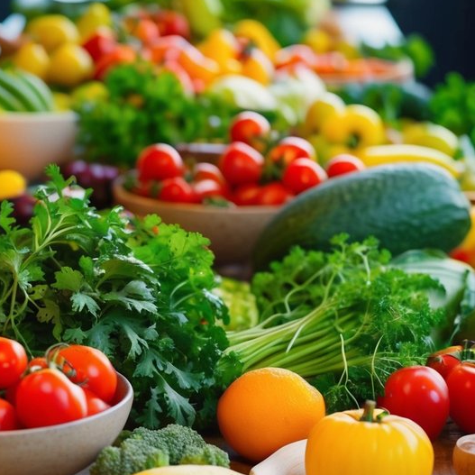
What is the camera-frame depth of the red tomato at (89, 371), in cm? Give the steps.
Edge pixels: (55, 351), (117, 391)
Actual size across the view ≈ 6.7 cm
Size in pixels = √((117 - 55)² + (391 - 351)²) = 74 px
Focal length ≈ 1370 px
Depth = focal length · actual size / size in pixels = 1370 · 6.7 / 74 = 124.0 cm
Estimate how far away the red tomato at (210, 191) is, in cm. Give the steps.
Edge pixels: (194, 192), (224, 192)
Actual size across the view ≈ 4.5 cm
Size in pixels = 224 - 194 = 30 px
Depth = focal length · actual size / size in pixels = 1370 · 4.5 / 30 = 205.5 cm
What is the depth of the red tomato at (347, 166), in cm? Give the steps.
Edge pixels: (325, 170), (361, 160)
Actual size across the view ≈ 5.7 cm
Size in pixels = √((361 - 325)² + (170 - 160)²) = 37 px
Depth = focal length · actual size / size in pixels = 1370 · 5.7 / 37 = 211.1 cm
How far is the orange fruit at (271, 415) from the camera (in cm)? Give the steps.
Edge pixels: (222, 437), (318, 390)
Actual size across the view ≈ 10.6 cm
Size in pixels = √((318 - 222)² + (437 - 390)²) = 107 px
Depth = focal length · actual size / size in pixels = 1370 · 10.6 / 107 = 135.7 cm
